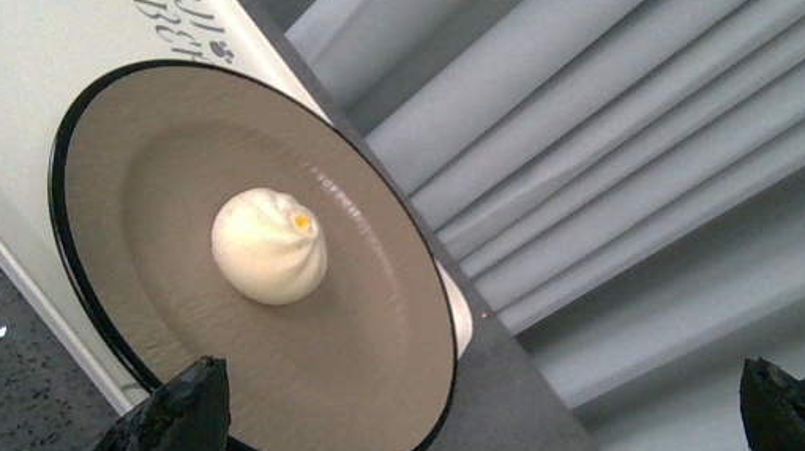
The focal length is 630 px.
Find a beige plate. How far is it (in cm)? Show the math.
Location: (343, 371)
Opposite edges: (67, 119), (442, 419)
Span in the image = √((442 − 67)² + (419 − 119)²) = 480 px
Real span ≈ 21.3 cm
Distance = focal length × real span ÷ span in the image = 630 × 21.3 ÷ 480 = 28.0 cm
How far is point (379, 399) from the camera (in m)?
0.301
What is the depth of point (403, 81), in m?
0.522
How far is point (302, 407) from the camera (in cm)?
26.5
